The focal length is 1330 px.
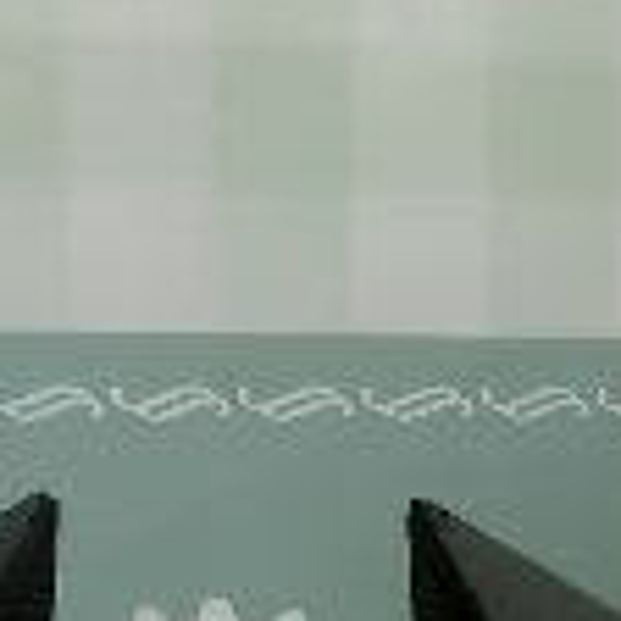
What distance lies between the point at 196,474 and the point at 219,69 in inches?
4.34

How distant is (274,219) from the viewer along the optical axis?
0.37m

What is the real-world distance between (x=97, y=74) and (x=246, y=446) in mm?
108

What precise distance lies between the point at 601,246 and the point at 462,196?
43 millimetres

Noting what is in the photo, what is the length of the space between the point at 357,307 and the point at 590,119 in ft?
0.28

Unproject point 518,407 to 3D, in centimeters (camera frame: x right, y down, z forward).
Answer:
(5.8, 2.7, 37.7)

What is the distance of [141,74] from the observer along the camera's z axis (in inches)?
14.15

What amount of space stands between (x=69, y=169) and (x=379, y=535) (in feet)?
0.43

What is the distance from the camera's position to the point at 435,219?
0.37 metres

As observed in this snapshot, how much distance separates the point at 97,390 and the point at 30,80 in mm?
85

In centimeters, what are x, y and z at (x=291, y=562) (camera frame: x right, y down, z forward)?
(-0.5, 6.9, 36.4)

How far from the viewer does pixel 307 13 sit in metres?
0.37

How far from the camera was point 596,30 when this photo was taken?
38.4 cm

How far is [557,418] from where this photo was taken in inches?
14.95

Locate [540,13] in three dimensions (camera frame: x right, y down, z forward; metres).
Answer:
(0.065, -0.084, 0.381)

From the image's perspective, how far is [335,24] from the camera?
0.37 meters

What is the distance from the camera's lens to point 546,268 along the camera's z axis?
38.0cm

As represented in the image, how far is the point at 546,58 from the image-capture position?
381mm
